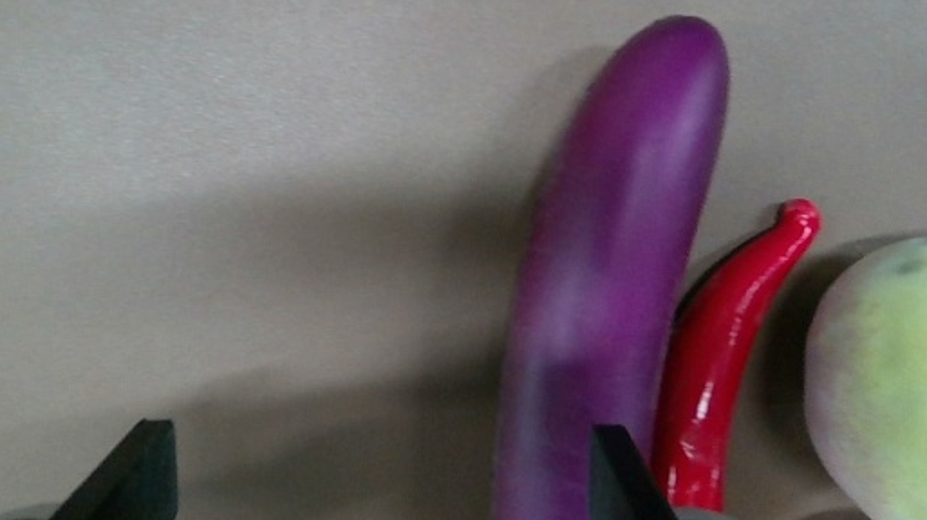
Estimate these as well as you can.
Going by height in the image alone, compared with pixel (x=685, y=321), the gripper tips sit lower.
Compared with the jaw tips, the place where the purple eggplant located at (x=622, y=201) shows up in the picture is higher.
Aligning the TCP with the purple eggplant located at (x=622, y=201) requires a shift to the right.
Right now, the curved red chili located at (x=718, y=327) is 3.7 in from the gripper tips.
